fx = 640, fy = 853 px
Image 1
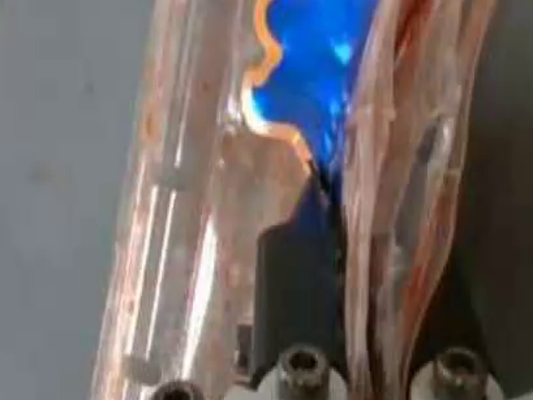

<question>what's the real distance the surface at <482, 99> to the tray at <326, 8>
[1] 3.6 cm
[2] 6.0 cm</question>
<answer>[1]</answer>
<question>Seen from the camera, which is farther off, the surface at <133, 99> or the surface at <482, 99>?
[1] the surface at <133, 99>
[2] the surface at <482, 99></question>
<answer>[1]</answer>
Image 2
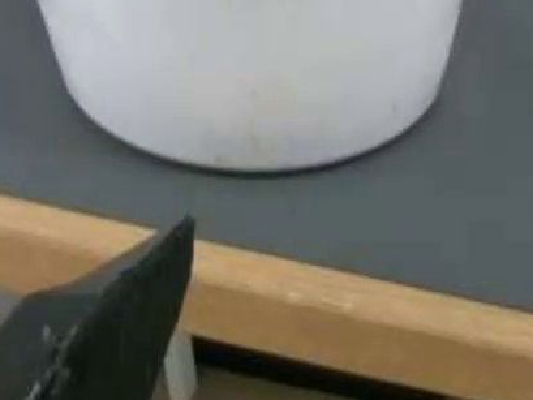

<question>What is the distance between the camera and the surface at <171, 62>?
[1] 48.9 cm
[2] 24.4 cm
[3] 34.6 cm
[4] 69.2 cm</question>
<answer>[2]</answer>
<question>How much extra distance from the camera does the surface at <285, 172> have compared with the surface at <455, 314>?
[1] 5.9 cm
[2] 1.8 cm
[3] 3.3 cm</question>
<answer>[1]</answer>
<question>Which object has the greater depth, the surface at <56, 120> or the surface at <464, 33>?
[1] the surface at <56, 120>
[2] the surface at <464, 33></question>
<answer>[2]</answer>
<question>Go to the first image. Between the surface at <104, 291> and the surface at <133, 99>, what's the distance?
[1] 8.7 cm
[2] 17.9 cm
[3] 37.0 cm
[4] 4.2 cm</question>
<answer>[4]</answer>
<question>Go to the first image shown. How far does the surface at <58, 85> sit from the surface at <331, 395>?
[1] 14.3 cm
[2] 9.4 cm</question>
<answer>[1]</answer>
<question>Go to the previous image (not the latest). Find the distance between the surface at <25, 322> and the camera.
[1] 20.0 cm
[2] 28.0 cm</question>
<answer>[1]</answer>
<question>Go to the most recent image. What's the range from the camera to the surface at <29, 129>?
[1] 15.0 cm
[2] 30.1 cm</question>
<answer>[2]</answer>
